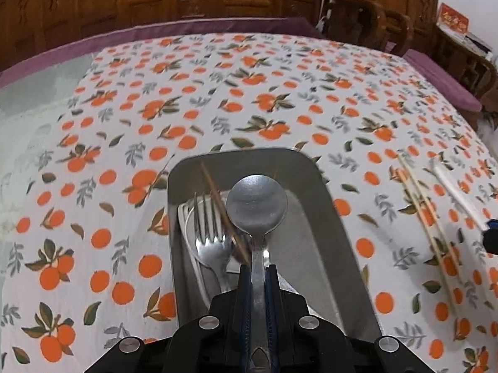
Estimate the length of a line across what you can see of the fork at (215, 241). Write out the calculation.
Actual size ≈ 2.8 cm
Edge pixels: (195, 243), (231, 241)
Size in pixels = √((231 − 195)² + (243 − 241)²) = 36 px
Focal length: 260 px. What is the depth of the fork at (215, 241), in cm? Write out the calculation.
Distance = focal length × actual size ÷ size in pixels = 260 × 2.8 ÷ 36 = 20.2 cm
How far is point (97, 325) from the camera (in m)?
0.165
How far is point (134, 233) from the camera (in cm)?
21.5
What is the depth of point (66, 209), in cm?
21.8
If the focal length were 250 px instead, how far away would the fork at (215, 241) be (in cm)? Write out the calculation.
Distance = focal length × actual size ÷ size in pixels = 250 × 2.8 ÷ 36 = 19.4 cm
